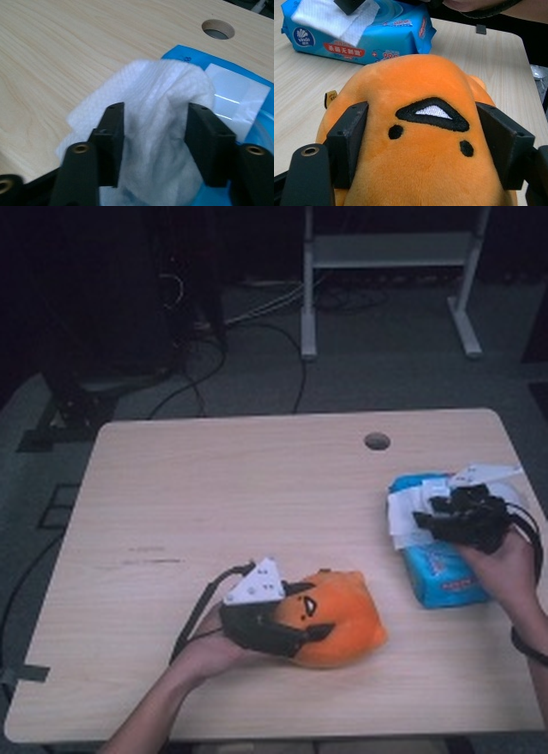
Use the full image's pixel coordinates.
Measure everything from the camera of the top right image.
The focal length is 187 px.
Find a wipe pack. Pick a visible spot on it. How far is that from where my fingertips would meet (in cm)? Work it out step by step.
Where the fingertips would meet: pixel (419, 115), depth: about 11.4 cm
Wipe pack: pixel (394, 39), depth: about 23.2 cm
Forward = object depth - fingertip depth = 23.2 - 11.4 = 11.8 cm
Right of the fingertips: about -2.2 cm
Down from the fingertips: about -8.7 cm
Total distance = sqrt(forward^2 + right^2 + down^2) = sqrt(11.8^2 + (-2.2)^2 + (-8.7)^2) = 14.8 cm
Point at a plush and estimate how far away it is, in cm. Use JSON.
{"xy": [424, 142], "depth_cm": 7.4}
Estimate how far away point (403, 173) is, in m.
0.067
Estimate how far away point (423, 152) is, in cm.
7.2
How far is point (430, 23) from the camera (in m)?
0.309
